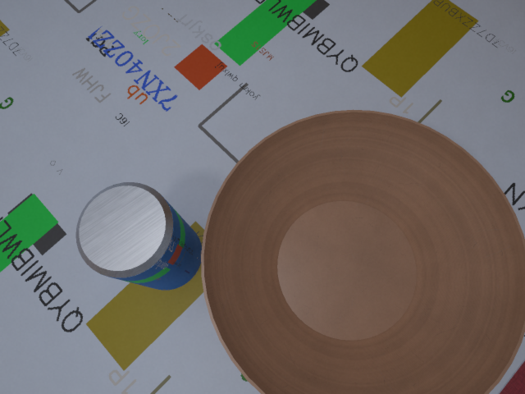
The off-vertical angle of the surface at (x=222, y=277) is 34°.
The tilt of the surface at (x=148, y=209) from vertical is 90°.
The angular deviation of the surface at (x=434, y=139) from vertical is 19°.
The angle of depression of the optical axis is 73°.
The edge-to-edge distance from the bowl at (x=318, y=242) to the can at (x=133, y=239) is 0.013 m.
